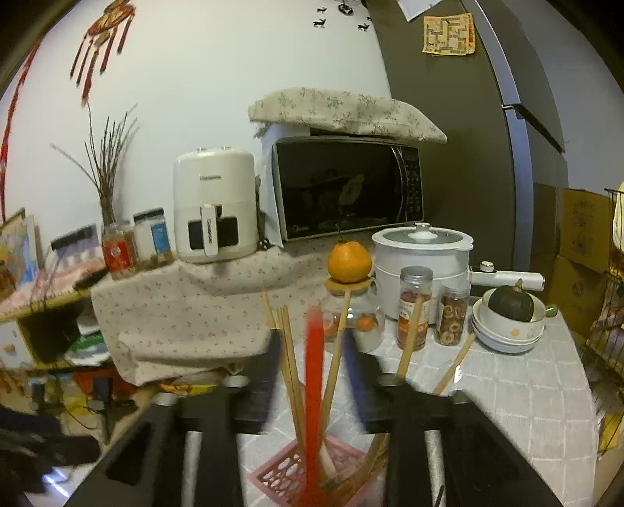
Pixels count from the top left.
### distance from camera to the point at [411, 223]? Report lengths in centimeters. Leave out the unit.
68.7

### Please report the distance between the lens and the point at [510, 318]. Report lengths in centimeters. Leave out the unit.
30.8

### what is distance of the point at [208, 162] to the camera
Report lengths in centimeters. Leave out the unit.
50.0

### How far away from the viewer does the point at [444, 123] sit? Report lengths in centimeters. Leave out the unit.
65.2

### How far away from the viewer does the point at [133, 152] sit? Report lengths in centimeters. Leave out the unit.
59.9

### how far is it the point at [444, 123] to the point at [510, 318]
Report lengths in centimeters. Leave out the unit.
72.6

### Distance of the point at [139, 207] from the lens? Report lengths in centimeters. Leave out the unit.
66.4

